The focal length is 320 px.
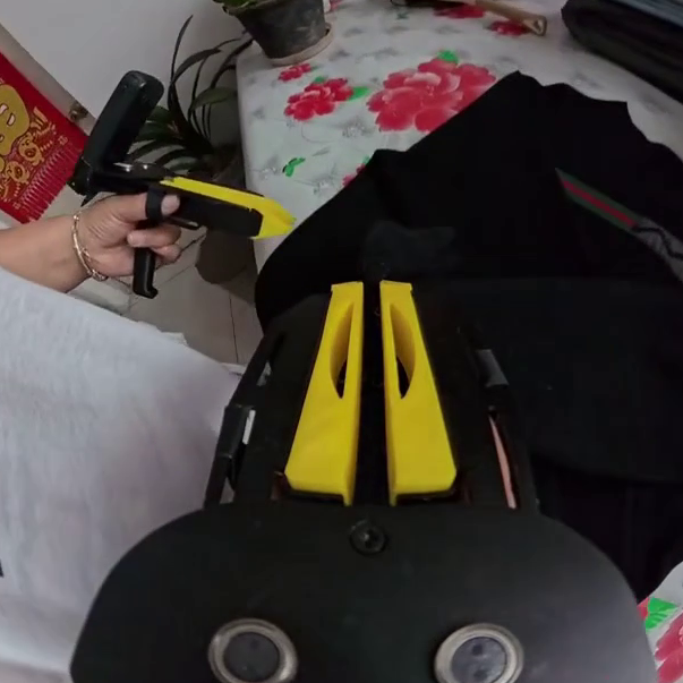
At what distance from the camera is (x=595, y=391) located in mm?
193

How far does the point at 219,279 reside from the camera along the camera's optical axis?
998 millimetres

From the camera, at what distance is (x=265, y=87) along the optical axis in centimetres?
49.2

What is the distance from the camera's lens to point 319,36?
45.8 cm

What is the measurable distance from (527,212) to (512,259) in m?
0.054

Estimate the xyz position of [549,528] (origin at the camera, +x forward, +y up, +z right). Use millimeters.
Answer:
(46, -36, 37)

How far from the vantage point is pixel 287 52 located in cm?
47.2

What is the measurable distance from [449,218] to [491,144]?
10.8 cm

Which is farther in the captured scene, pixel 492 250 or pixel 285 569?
pixel 492 250

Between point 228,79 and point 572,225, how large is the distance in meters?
1.003

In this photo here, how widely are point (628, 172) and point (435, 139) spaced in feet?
0.713

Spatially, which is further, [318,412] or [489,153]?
[489,153]

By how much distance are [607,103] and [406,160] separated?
28.3cm

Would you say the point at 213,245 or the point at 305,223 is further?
the point at 213,245

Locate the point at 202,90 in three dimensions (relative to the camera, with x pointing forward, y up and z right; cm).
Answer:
(71.2, 73.7, -44.0)

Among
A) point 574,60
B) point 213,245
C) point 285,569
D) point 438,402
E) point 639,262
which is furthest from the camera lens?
point 213,245

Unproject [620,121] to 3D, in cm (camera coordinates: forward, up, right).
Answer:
(21.9, 24.2, 32.8)

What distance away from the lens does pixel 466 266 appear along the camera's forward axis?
254mm

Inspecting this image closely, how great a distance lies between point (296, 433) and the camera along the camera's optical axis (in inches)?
2.85

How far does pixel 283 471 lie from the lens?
67 millimetres

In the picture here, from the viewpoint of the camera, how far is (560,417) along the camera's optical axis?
0.199m

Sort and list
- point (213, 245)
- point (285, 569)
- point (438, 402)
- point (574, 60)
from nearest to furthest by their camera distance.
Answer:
point (285, 569) → point (438, 402) → point (574, 60) → point (213, 245)

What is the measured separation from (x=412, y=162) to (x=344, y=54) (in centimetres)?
39.6
